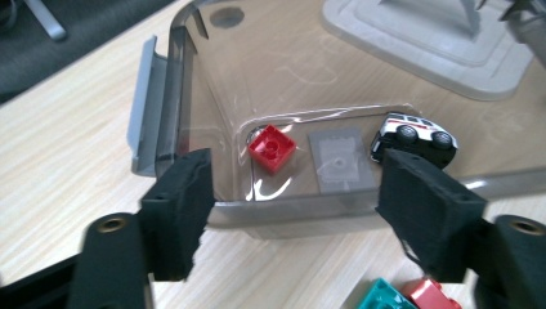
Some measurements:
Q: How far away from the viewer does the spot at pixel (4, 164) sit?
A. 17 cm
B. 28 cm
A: B. 28 cm
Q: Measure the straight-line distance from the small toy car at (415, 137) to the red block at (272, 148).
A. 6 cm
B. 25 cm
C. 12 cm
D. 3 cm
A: C. 12 cm
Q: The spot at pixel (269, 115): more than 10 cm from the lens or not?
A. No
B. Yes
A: B. Yes
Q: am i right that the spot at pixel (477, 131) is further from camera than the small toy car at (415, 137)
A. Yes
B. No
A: A. Yes
